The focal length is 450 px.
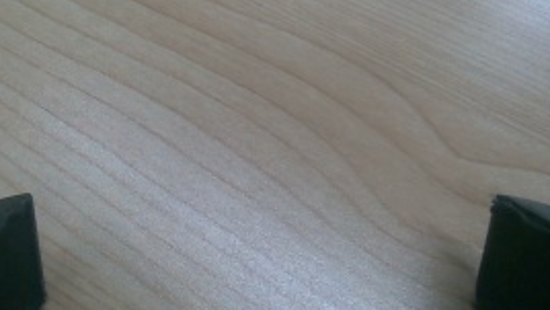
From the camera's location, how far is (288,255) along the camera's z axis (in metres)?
0.101

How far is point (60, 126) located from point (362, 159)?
78 mm

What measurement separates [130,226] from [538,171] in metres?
0.102

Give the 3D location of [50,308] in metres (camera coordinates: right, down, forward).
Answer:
(-0.048, 0.033, 0.089)

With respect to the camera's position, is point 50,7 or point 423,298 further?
point 50,7

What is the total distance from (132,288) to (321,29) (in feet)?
0.296

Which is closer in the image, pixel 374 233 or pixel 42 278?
pixel 42 278

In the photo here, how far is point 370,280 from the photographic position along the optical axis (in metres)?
0.101

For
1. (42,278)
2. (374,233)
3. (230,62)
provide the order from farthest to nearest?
1. (230,62)
2. (374,233)
3. (42,278)

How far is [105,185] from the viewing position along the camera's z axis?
0.104 m

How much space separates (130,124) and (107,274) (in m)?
0.039

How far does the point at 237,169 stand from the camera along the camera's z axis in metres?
0.110

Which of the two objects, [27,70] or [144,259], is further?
[27,70]

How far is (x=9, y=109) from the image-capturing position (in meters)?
0.111

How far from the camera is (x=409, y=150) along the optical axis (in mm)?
118

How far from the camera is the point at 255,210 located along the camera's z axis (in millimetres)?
106

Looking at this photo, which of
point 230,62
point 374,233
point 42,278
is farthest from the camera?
point 230,62

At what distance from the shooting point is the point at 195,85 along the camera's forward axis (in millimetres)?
121

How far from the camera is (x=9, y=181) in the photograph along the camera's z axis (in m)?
0.102

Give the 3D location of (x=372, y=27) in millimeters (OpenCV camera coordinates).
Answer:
(28, -37, 138)

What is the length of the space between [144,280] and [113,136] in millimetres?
39

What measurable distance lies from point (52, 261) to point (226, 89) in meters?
0.062

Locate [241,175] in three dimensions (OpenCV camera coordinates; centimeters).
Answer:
(-0.9, 0.5, 11.0)
